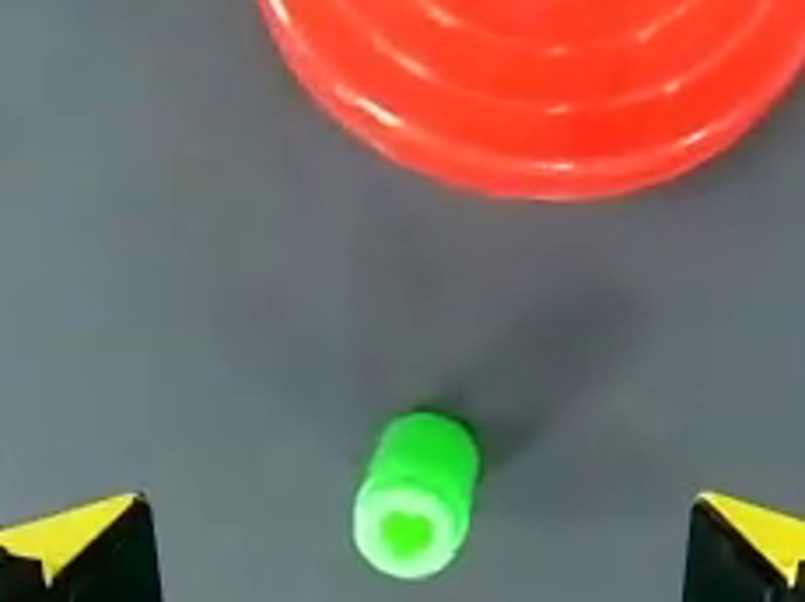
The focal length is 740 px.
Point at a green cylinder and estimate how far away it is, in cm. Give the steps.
Position in the image: (407, 519)
Edges: (366, 478), (469, 512)
Apparent size = √((469 - 366)² + (512 - 478)²) = 108 px
Actual size ≈ 2.3 cm
Distance from the camera = focal length · actual size / apparent size = 740 · 2.3 / 108 = 15.8 cm
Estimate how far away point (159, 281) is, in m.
0.203
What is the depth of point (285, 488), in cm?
20.0
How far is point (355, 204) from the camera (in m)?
0.199
